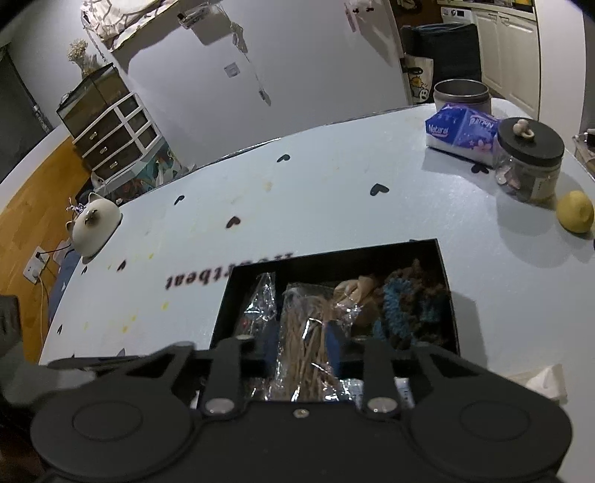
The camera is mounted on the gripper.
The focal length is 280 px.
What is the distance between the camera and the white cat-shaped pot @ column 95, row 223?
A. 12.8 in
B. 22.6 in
B

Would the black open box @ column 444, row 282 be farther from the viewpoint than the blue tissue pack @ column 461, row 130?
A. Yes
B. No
B

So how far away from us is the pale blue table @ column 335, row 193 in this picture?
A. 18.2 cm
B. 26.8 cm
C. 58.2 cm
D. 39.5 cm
D

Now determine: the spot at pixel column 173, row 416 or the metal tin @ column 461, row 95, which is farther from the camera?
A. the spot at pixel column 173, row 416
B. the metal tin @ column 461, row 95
B

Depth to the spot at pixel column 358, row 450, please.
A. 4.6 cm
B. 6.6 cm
A

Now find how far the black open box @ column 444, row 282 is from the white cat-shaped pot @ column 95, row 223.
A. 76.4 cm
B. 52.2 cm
A

